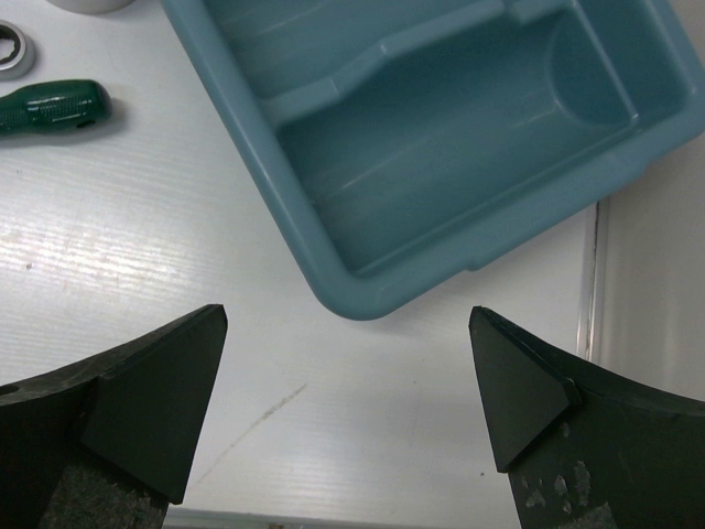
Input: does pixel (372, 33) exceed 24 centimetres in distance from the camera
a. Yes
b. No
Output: a
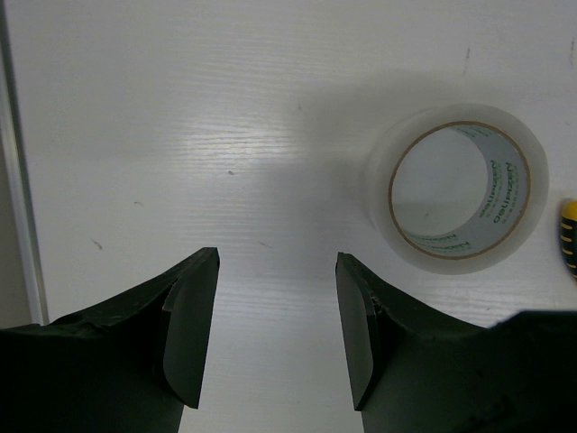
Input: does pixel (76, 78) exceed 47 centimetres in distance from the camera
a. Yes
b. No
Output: b
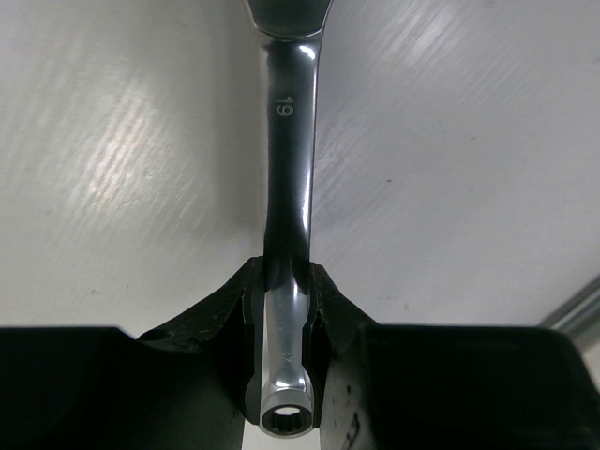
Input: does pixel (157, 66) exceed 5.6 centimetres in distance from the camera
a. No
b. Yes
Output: b
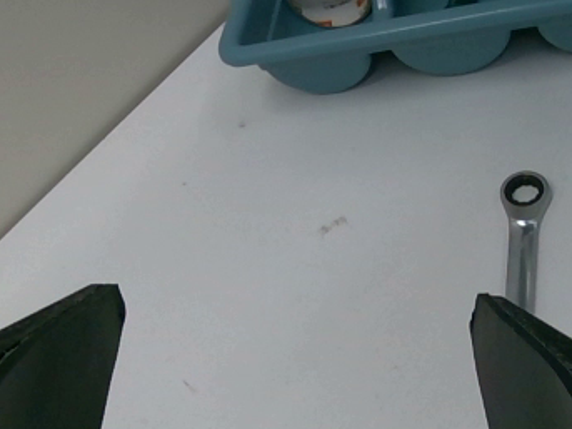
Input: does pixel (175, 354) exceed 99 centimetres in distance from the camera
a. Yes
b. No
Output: b
